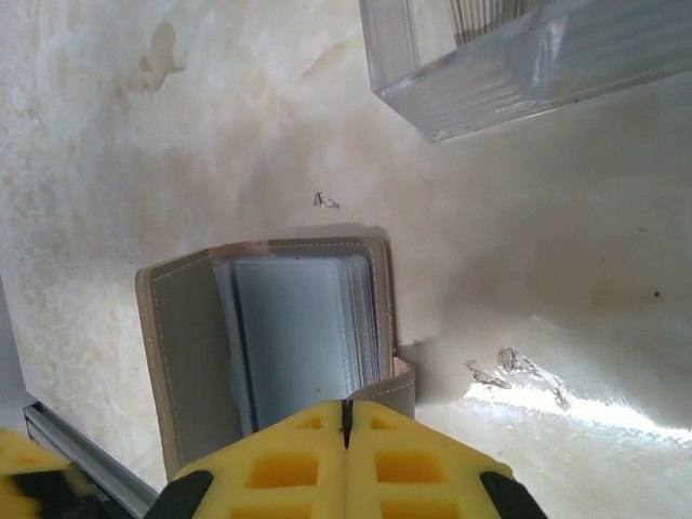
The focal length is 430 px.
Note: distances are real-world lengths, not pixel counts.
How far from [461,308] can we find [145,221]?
20.2 centimetres

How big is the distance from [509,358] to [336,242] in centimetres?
6.8

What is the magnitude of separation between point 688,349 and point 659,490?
0.117 feet

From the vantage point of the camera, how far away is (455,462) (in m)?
0.066

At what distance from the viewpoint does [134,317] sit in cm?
28.8

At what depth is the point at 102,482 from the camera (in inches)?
15.15

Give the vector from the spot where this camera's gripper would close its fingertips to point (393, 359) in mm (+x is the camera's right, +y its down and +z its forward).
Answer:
(15, -4, 48)

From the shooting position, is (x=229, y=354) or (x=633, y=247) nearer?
(x=633, y=247)

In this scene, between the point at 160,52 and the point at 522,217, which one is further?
the point at 160,52

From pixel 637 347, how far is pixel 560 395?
23 millimetres

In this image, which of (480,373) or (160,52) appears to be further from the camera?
(160,52)

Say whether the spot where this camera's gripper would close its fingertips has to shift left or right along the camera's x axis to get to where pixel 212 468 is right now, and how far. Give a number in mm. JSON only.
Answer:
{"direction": "left", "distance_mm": 21}

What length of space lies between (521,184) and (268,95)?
10.2 centimetres

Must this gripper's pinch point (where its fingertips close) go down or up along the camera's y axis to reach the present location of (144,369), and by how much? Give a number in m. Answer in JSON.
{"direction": "down", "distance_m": 0.037}

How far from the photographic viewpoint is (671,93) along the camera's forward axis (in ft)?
0.278

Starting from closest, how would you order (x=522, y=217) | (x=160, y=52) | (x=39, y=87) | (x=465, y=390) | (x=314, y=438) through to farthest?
(x=314, y=438) → (x=522, y=217) → (x=465, y=390) → (x=160, y=52) → (x=39, y=87)

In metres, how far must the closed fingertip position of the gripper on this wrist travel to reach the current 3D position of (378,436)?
0.020

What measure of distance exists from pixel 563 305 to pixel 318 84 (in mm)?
104

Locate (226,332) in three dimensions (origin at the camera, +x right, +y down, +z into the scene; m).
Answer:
(-0.051, 0.029, 0.180)

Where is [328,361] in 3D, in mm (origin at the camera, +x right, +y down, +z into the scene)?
(-6, 35, 153)

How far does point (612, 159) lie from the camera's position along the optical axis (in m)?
0.093

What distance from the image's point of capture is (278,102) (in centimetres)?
15.9

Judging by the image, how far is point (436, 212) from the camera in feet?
0.408

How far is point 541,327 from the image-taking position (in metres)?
0.110

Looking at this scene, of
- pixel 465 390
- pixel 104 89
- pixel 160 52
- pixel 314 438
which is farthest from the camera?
pixel 104 89

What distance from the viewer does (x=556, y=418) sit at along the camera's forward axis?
11.2cm

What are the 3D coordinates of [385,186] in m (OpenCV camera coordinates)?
(0.012, -0.025, 0.134)
